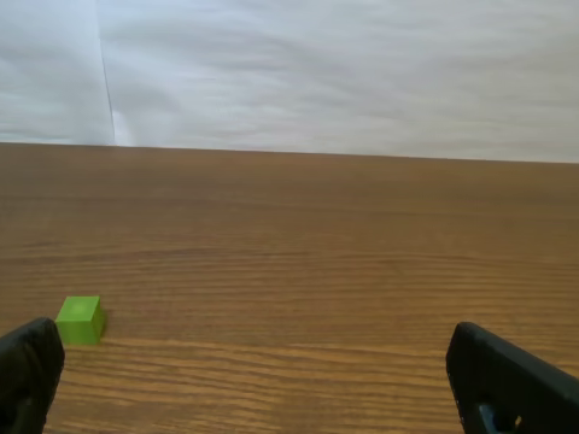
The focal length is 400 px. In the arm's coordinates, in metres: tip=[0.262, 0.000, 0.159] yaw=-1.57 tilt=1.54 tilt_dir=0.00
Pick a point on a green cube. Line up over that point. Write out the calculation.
Green cube: pixel (81, 314)
Going straight down, the gripper lands: below the image
Offset right in the image: about -0.132 m
Offset up in the image: about 0.152 m
Image right, in the arm's axes = (cos(yaw), sin(yaw)) = (cos(-1.57), sin(-1.57)) = (0.001, -1.000)
Image up, in the arm's axes = (-sin(yaw), cos(yaw)) = (1.000, 0.001)
Move = offset right * image right + offset up * image up = -0.132 * (0.001, -1.000) + 0.152 * (1.000, 0.001) = (0.152, 0.132) m
Target = tip + move = (0.262, 0.000) + (0.152, 0.132) = (0.414, 0.132) m
Length of the move = sqrt(0.152^2 + 0.132^2) = 0.201 m
Lined up already (within 0.02 m)? 0.201 >= 0.02, so no
